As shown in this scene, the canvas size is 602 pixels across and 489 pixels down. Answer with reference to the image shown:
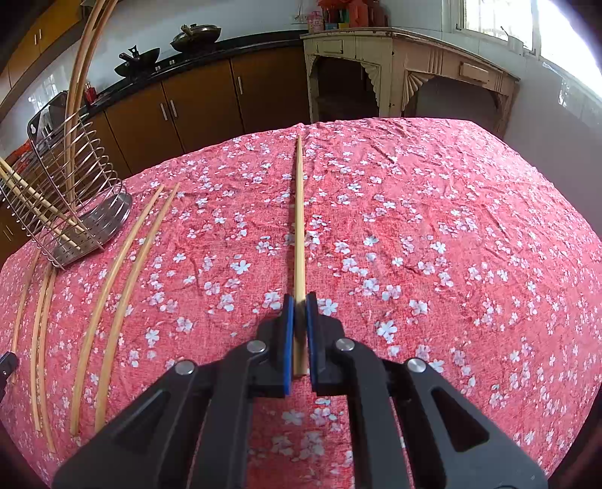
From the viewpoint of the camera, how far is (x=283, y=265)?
0.15m

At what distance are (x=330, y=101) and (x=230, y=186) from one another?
0.93m

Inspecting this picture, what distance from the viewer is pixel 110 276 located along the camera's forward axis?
0.477 feet

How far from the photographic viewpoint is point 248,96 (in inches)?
40.95

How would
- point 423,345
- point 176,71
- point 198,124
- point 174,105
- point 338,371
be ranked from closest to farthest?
point 338,371, point 423,345, point 176,71, point 174,105, point 198,124

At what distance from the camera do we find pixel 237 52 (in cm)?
83.0

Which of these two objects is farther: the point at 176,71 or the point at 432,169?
the point at 176,71

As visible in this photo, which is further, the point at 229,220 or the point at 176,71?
the point at 176,71

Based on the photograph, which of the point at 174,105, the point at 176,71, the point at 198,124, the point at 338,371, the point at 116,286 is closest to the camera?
the point at 338,371

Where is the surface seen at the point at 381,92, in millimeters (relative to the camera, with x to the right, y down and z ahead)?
(231, -437, 525)

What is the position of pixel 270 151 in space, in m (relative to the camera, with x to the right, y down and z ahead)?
(-0.034, -0.108, 0.249)

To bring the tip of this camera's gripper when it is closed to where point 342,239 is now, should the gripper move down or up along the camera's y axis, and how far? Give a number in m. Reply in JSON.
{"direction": "up", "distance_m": 0.041}

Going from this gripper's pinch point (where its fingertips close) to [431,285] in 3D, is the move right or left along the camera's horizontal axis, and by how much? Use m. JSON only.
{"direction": "right", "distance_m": 0.082}

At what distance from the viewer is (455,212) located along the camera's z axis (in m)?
0.17

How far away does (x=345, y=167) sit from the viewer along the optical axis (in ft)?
0.72

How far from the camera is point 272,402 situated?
0.09 m

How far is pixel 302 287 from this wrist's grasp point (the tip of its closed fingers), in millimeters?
13

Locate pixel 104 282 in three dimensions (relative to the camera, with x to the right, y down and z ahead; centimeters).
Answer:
(-17.1, 3.2, 14.5)

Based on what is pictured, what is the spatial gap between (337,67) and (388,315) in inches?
53.33

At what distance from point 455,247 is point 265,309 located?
14.3cm

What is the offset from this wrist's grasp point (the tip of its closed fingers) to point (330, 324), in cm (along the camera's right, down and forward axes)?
(1.1, -0.4, -3.9)

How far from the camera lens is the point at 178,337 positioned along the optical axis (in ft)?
0.39

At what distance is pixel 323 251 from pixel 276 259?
0.03 metres

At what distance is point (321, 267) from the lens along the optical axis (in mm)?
145

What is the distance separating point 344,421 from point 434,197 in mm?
193

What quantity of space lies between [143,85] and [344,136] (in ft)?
3.92

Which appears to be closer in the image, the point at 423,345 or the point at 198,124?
the point at 423,345
